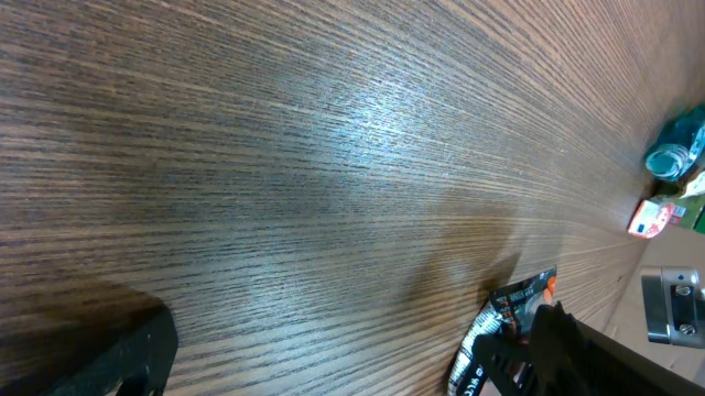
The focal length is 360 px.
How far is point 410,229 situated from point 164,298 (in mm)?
99

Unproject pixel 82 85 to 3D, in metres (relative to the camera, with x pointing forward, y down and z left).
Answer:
(0.068, -0.022, 0.053)

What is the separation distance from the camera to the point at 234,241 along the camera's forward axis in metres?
0.10

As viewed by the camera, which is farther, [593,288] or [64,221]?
[593,288]

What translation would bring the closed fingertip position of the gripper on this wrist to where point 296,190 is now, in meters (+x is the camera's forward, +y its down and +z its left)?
(0.015, -0.036, 0.016)

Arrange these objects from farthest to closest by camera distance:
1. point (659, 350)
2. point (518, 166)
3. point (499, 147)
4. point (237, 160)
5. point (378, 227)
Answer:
point (659, 350) > point (518, 166) > point (499, 147) > point (378, 227) > point (237, 160)

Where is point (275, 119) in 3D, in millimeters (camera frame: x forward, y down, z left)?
(98, -22, 21)

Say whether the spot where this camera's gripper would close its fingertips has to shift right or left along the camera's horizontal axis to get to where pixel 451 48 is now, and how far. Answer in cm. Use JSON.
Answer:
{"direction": "right", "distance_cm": 3.8}

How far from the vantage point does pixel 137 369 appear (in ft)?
0.26

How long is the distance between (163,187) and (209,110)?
0.02 m

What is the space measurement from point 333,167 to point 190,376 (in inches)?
3.09

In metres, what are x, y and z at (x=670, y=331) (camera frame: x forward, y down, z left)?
(0.191, 0.072, -0.171)

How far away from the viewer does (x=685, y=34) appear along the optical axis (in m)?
0.34

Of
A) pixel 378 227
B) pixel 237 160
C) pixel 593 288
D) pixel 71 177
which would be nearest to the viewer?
pixel 71 177

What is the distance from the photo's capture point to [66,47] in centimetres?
6.5

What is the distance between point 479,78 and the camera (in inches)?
5.98

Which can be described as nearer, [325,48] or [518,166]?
[325,48]

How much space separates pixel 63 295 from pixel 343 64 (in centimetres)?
9.1

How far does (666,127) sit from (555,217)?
0.29m

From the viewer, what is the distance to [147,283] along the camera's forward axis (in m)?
0.09

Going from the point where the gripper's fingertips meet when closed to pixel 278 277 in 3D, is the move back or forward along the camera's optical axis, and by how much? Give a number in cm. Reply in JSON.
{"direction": "forward", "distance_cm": 2.2}

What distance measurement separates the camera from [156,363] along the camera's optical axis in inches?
3.43

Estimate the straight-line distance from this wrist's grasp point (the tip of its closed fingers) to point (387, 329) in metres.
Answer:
0.09

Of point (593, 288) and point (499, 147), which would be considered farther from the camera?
point (593, 288)

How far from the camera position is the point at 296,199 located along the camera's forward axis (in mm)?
112

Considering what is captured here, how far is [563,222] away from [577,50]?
0.15m

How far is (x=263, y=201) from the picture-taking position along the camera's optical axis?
104mm
